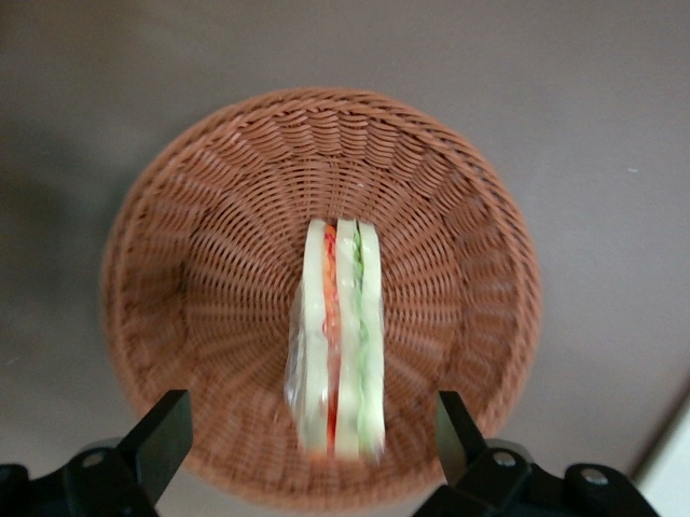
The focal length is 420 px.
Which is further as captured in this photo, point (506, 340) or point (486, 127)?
point (486, 127)

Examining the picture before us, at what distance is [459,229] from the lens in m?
0.302

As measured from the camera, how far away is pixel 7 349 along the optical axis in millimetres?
334

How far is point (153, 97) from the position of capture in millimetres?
307

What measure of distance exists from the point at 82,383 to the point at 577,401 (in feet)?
1.337

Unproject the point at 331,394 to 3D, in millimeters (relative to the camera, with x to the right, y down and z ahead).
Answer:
(-9, 71, 227)

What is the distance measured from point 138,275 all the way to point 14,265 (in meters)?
0.122

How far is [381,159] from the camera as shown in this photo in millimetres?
298

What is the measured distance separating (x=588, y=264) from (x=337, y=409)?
0.235 metres

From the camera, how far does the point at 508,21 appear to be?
0.302m

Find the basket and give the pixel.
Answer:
(194,270)

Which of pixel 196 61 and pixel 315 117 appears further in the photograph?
pixel 196 61

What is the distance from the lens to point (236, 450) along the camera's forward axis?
310mm

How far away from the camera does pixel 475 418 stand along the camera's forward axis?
0.947 ft

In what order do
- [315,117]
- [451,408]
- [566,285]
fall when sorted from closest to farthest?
[451,408]
[315,117]
[566,285]

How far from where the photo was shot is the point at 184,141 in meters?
0.264

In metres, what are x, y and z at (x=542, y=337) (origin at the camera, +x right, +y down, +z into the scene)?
(0.157, 0.059, 0.337)

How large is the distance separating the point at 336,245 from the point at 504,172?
0.472 ft
